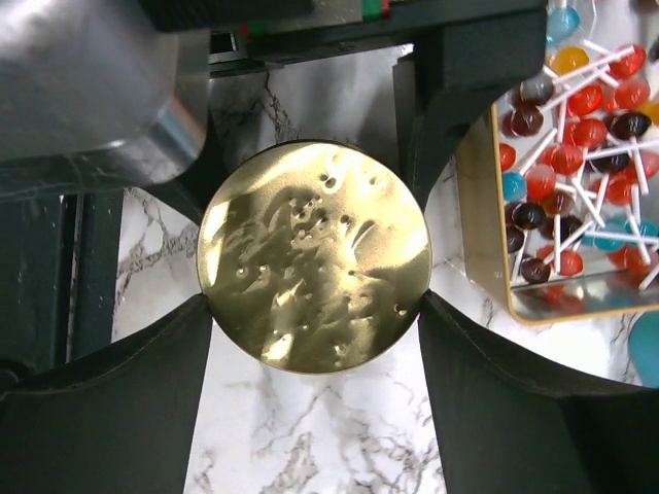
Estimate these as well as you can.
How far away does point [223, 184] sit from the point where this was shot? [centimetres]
approx. 13.7 cm
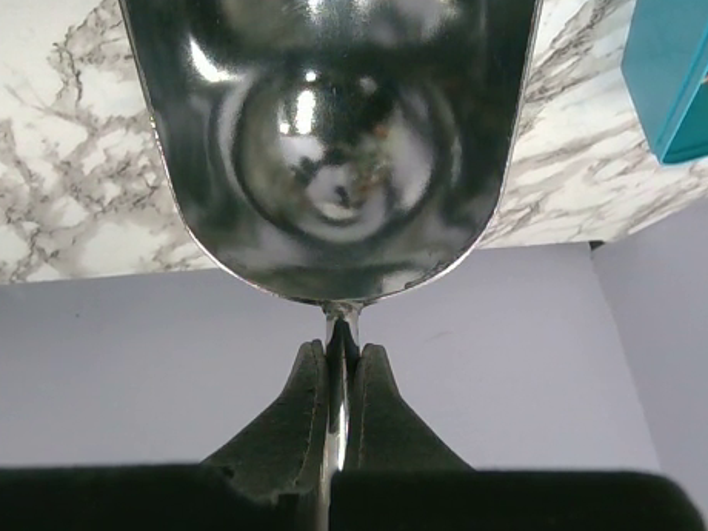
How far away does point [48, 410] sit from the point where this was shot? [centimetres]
approx. 50.1 cm
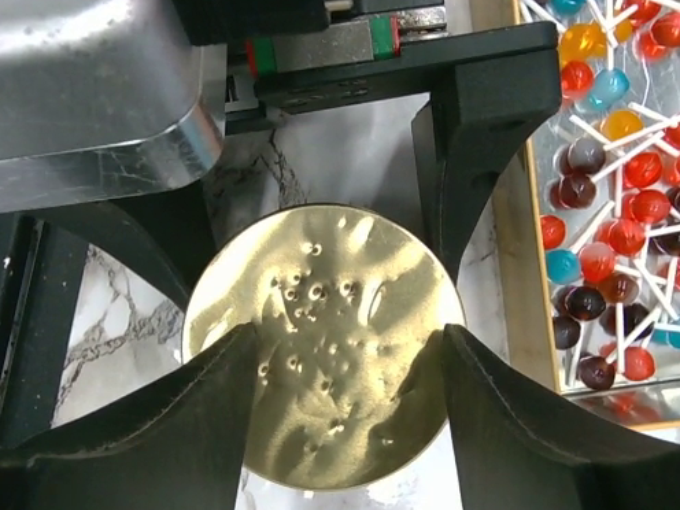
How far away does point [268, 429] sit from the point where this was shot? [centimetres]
approx. 15.0 cm
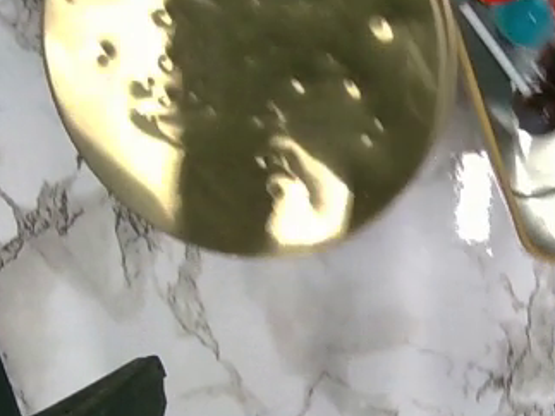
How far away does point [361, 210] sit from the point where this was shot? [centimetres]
approx. 14.5 cm
